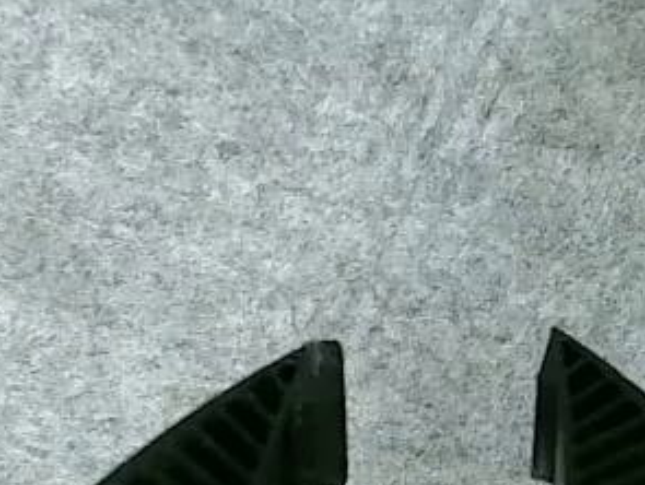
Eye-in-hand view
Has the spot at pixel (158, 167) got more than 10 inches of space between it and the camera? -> no
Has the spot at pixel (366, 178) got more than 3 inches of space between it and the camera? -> yes
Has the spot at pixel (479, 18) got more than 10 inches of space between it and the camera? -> no
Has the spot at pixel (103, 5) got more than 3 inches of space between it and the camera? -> yes
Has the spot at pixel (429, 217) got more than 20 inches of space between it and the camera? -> no
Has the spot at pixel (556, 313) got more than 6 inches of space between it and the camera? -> yes
